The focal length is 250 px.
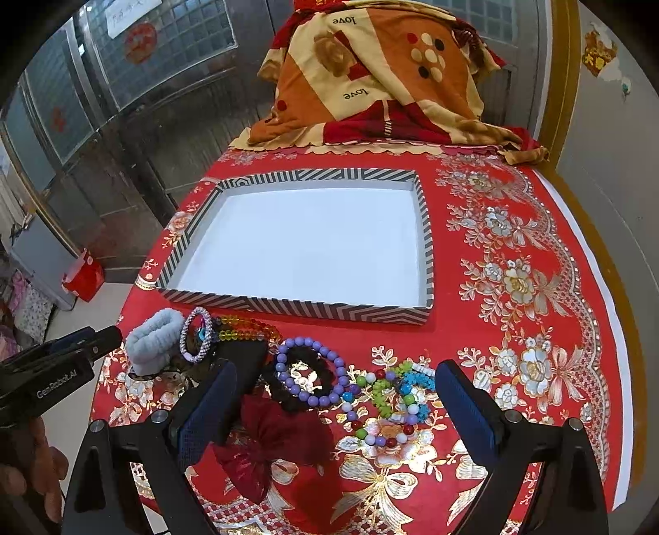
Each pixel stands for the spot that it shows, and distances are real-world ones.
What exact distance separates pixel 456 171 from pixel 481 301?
273 millimetres

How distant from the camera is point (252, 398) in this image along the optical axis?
0.639 ft

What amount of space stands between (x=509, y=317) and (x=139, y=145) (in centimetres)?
135.7

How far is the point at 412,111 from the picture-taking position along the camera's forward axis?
1.436ft

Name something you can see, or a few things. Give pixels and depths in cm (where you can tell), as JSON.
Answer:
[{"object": "silver-purple beaded bracelet", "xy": [198, 333]}, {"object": "multicolour bead bracelet", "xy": [387, 403]}, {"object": "striped tray", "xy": [288, 307], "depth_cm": 24.3}, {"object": "purple bead bracelet", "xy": [309, 371]}, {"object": "dark red bow", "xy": [272, 445], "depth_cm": 18.0}, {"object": "pale blue fluffy scrunchie", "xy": [150, 340], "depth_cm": 20.5}]

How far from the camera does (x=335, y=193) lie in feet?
1.201

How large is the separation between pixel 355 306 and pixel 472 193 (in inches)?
11.69

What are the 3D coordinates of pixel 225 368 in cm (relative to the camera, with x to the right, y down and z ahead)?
(-4.6, 3.3, 9.9)

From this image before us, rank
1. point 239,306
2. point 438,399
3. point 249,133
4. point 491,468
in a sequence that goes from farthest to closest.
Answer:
point 249,133 → point 239,306 → point 438,399 → point 491,468

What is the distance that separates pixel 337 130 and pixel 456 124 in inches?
10.39

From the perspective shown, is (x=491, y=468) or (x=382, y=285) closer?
(x=491, y=468)

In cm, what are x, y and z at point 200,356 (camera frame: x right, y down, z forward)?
(-12.6, 6.1, 21.5)

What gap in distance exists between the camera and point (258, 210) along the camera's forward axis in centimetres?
37.0

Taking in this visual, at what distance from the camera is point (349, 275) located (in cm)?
28.2

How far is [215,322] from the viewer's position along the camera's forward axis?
0.247 metres

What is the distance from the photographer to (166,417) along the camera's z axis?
65mm

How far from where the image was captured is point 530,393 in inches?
7.14

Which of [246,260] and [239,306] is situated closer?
[239,306]
